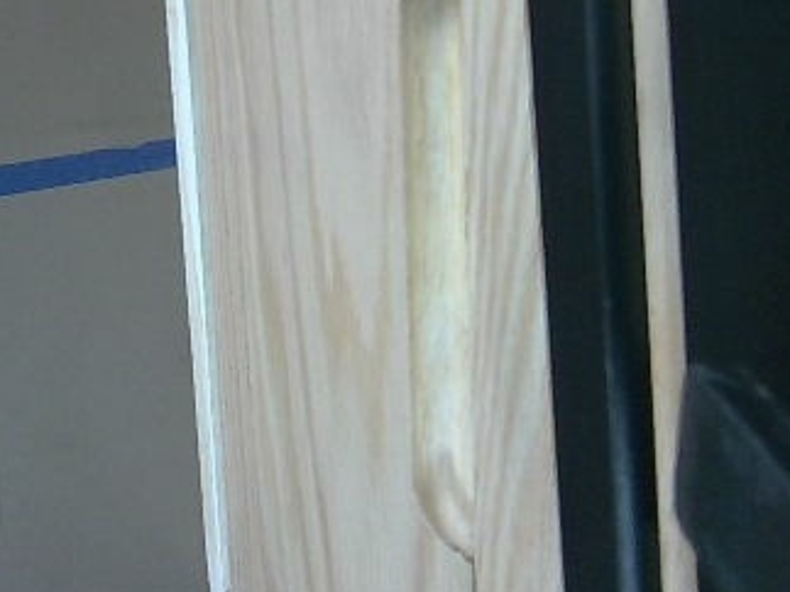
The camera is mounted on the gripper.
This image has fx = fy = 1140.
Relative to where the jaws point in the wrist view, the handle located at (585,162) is 3.8 cm up.
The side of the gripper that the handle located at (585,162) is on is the right.
